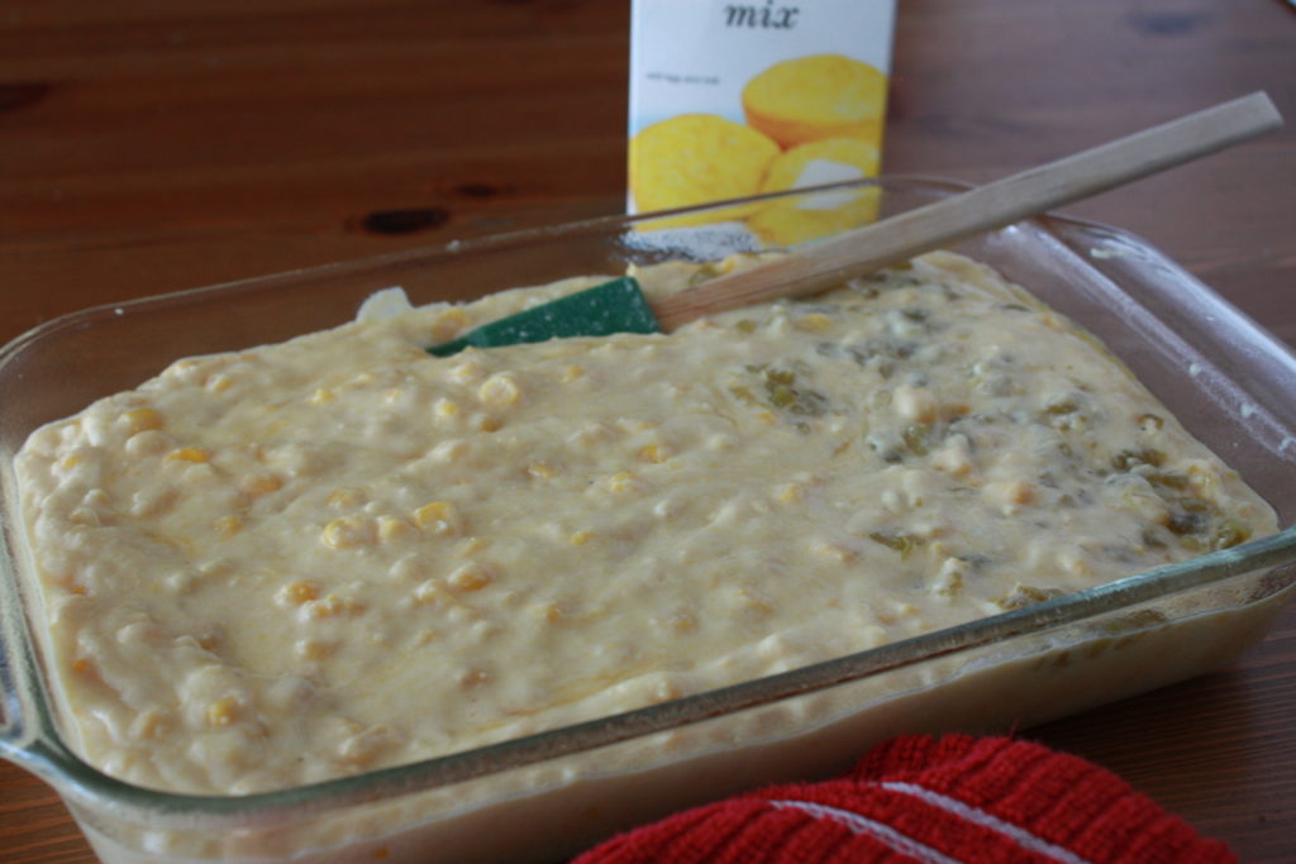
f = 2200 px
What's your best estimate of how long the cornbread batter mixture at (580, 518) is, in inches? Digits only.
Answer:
11.1
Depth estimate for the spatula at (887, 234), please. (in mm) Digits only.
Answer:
620
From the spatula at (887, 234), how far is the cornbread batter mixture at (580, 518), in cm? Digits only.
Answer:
14.3
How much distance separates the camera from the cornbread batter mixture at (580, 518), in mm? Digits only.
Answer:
534
